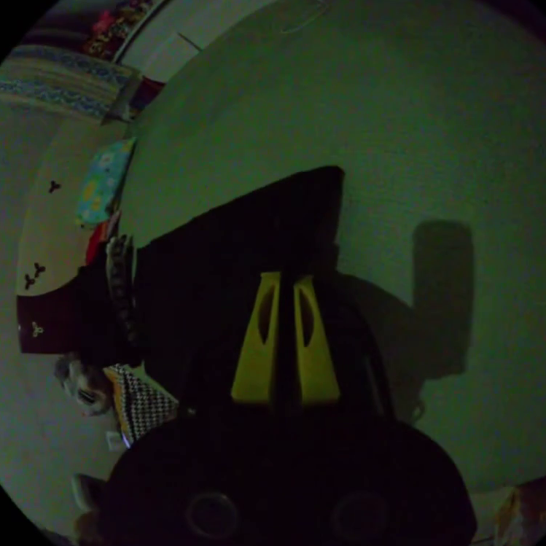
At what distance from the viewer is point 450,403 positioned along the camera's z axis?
0.703 feet

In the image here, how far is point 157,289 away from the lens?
2.474ft

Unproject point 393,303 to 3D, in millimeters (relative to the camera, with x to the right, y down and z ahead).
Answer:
(186, 46, 281)

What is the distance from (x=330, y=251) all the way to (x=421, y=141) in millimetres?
264

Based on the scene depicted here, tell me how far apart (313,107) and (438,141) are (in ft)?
0.979

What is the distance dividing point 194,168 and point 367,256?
66.4 centimetres

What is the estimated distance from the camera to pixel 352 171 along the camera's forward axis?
13.04 inches

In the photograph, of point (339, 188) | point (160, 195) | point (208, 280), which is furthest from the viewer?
point (160, 195)

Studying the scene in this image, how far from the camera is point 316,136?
15.17 inches

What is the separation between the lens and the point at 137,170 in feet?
3.898

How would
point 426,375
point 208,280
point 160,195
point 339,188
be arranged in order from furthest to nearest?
point 160,195 > point 208,280 > point 339,188 > point 426,375

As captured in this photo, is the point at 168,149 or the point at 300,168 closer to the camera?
the point at 300,168

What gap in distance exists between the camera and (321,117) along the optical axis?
0.380 metres

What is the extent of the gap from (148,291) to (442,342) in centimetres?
98.3

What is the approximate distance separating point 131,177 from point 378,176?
5.476 feet

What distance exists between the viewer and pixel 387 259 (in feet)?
0.959

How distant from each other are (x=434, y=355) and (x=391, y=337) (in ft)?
0.253

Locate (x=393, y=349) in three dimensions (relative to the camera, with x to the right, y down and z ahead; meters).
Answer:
(0.189, 0.121, 0.275)

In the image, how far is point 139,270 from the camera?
0.889m

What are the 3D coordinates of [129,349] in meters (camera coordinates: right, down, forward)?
(-0.749, 0.377, 0.876)

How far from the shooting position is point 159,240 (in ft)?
2.533

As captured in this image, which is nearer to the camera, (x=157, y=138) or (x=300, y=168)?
(x=300, y=168)

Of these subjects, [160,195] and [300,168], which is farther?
[160,195]
